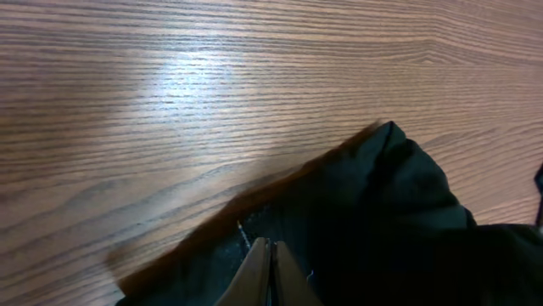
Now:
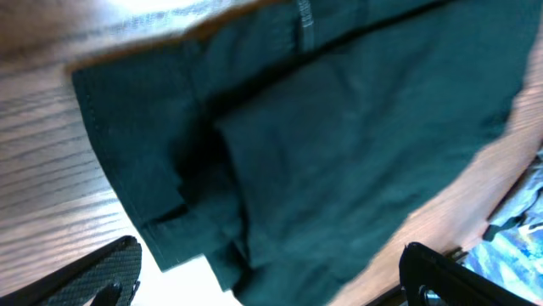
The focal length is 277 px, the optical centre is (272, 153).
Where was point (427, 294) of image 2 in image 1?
on the gripper
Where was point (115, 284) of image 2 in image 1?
on the gripper
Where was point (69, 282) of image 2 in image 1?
on the gripper
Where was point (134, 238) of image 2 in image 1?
on the gripper
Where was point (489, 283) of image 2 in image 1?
on the gripper
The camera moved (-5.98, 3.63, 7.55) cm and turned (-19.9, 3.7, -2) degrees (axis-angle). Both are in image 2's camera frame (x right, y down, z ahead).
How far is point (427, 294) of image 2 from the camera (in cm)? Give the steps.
In image 1: it moves with the camera, so can't triangulate
Depth by eye ≈ 8.2 cm
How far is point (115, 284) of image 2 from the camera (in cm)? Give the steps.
In image 1: it moves with the camera, so can't triangulate
Depth by eye ≈ 8.1 cm
